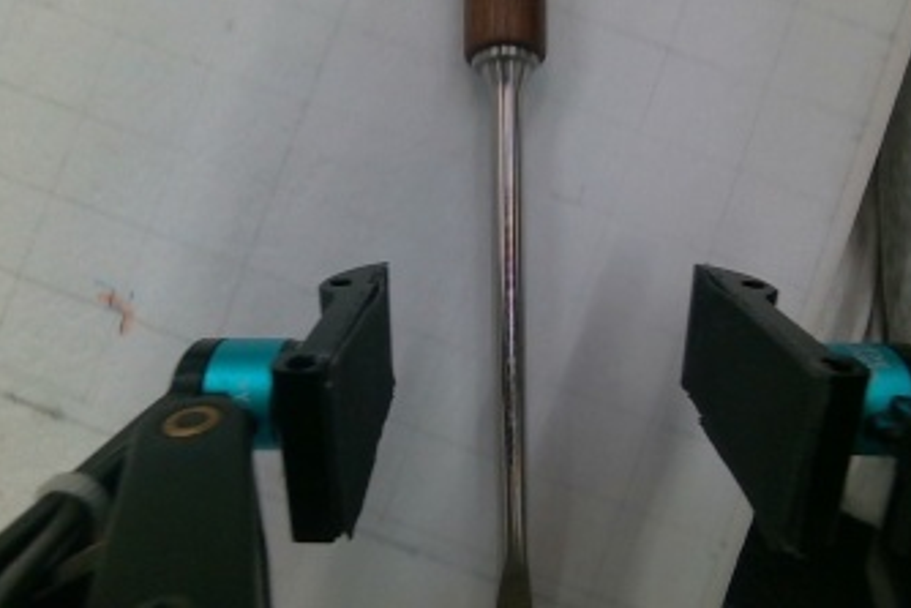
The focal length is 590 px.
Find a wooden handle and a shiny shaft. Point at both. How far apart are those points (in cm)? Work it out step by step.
Wooden handle: at (505, 14), depth ≈ 11.8 cm
Shiny shaft: at (505, 64), depth ≈ 12.2 cm
Gap in the image plane ≈ 0.9 cm
Depth gap = 12.2 − 11.8 = 0.4 cm
Total distance = √(gap in the image plane² + depth gap²) = √(0.9² + 0.4²) = 1.0 cm
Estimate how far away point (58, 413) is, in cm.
12.9
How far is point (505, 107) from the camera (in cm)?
12.6
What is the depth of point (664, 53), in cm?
13.2
